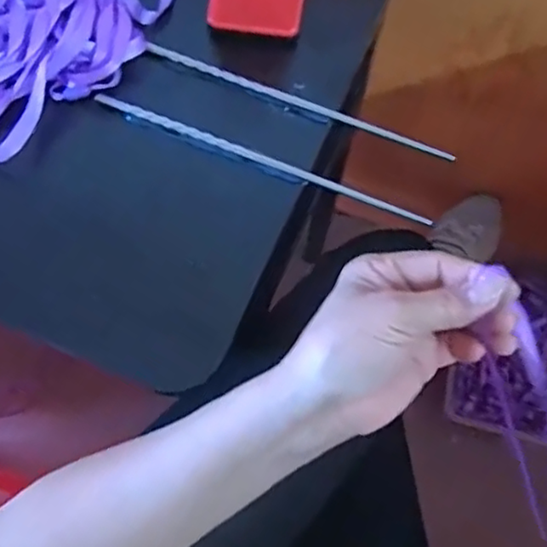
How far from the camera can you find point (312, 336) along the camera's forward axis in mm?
329

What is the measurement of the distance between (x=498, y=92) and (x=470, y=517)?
0.654 metres

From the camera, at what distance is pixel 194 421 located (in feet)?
1.143

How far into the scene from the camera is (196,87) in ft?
1.384

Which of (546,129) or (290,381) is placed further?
(546,129)

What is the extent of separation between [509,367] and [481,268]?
699 mm

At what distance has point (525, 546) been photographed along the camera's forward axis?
100.1 centimetres

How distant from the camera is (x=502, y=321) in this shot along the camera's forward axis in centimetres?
34.0

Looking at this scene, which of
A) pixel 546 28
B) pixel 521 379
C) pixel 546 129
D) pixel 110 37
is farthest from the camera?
pixel 521 379

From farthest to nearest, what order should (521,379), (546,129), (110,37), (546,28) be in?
1. (521,379)
2. (546,129)
3. (546,28)
4. (110,37)

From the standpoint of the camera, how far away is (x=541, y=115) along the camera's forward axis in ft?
2.630

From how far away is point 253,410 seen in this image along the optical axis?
0.332m

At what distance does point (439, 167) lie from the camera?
0.902m

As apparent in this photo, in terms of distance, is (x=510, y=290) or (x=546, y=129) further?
(x=546, y=129)

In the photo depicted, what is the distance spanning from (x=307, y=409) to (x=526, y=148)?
65.1 centimetres

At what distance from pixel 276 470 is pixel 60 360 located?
2.878 feet

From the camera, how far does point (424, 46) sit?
29.46 inches

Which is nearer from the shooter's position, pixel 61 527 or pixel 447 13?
pixel 61 527

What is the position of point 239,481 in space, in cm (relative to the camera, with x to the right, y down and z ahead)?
(-1.8, 11.0, 34.2)

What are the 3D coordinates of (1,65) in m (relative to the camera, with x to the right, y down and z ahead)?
(-0.177, -0.135, 0.407)

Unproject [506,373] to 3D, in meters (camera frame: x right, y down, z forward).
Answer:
(0.349, 0.149, 0.977)

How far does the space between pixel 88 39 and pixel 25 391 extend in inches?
33.73
